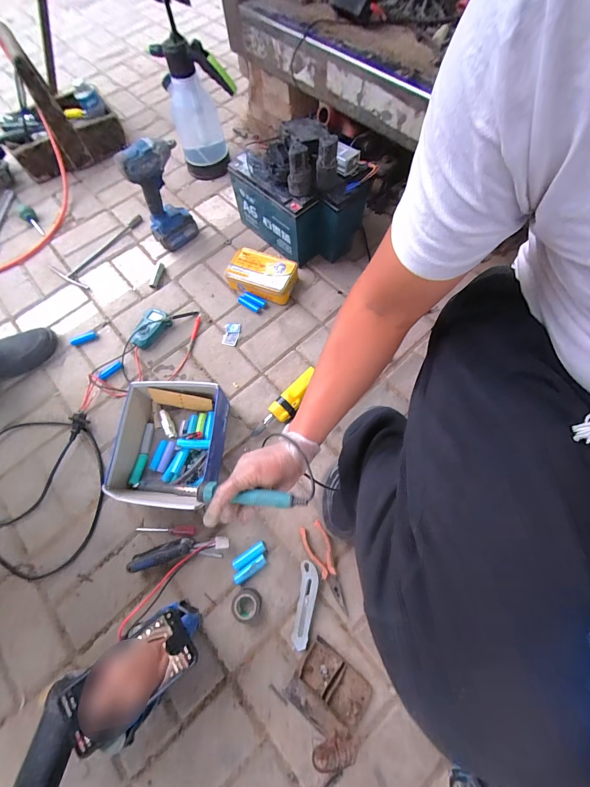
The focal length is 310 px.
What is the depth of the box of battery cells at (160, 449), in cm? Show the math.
Edges: (168, 381), (168, 509)
True size across the view: about 26.1 cm
Apparent size = 509 - 381 = 128 px
Distance from the camera = focal length * true size / apparent size = 310 * 26.1 / 128 = 63.2 cm
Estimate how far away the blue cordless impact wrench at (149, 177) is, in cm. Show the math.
Edges: (139, 138), (191, 241)
True size across the view: about 29.9 cm
Apparent size = sqrt((191 - 139)^2 + (241 - 138)^2) = 115 px
Distance from the camera = focal length * true size / apparent size = 310 * 29.9 / 115 = 80.6 cm
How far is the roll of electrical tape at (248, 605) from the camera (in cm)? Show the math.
Edges: (247, 587), (247, 624)
True size across the view: about 6.6 cm
Apparent size = 624 - 587 = 37 px
Distance from the camera = focal length * true size / apparent size = 310 * 6.6 / 37 = 55.3 cm
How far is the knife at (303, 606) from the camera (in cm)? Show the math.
Edges: (311, 561), (299, 652)
True size across the view: about 16.4 cm
Apparent size = sqrt((311 - 299)^2 + (652 - 561)^2) = 92 px
Distance from the camera = focal length * true size / apparent size = 310 * 16.4 / 92 = 55.3 cm
